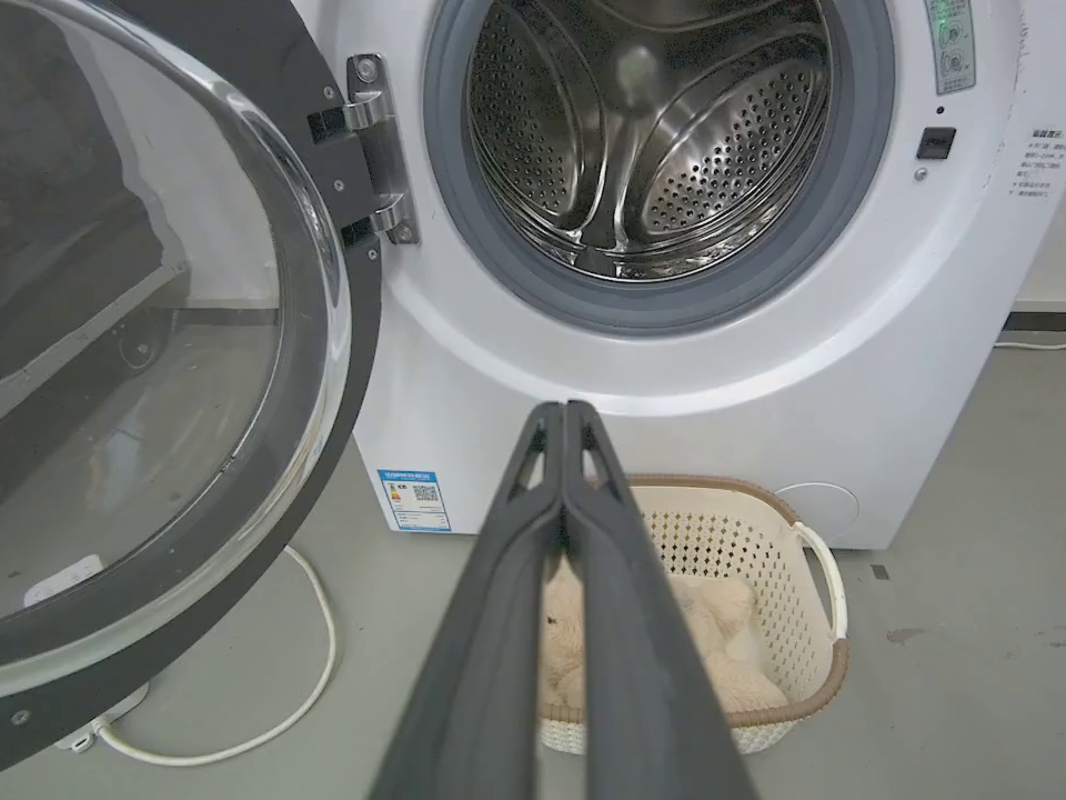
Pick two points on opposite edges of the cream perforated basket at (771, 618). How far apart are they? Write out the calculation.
Real size ≈ 23.6 cm
Edge pixels: (713, 478), (811, 715)
Size in pixels = sqrt((811 - 713)^2 + (715 - 478)^2) = 256 px
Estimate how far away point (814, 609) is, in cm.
48.2
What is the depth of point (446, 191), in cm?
43.8
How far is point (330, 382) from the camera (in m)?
0.317
